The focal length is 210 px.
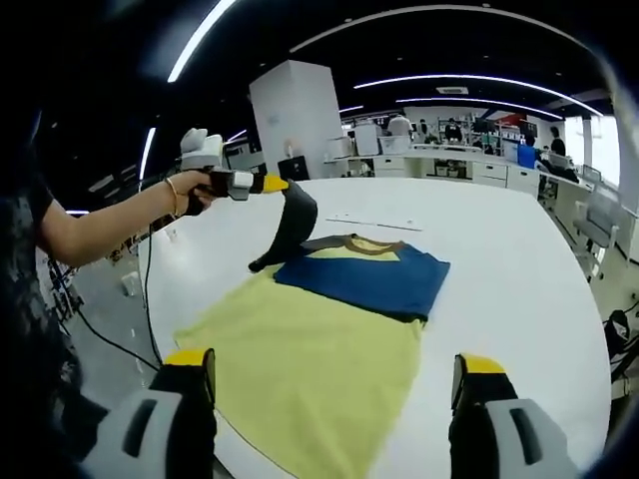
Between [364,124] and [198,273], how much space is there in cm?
246.5

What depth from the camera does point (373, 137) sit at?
2.205m

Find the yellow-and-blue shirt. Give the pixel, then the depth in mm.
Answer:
(329, 329), 274 mm

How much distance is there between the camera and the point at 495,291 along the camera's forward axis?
0.253 m

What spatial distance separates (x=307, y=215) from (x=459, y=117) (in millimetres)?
6410

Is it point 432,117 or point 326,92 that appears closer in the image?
point 326,92

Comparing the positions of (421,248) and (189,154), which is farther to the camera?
(421,248)

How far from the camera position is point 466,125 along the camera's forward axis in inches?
157.01

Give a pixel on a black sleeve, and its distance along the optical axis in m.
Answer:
(291,228), 0.358 m

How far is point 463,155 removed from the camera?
6.515 feet

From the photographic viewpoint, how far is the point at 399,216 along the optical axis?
22.39 inches

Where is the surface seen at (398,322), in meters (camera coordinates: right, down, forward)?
(0.090, 0.088, 0.261)

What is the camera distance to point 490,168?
1555 mm

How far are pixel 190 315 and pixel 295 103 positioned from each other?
314.5cm

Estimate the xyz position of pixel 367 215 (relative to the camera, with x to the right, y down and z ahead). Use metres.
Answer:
(0.109, -0.124, 0.615)

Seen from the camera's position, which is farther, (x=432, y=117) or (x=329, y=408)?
(x=432, y=117)

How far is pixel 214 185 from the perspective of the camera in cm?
26.4

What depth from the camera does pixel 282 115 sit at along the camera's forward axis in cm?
260.8

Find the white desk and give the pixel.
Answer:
(519, 279)

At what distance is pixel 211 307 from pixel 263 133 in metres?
3.466
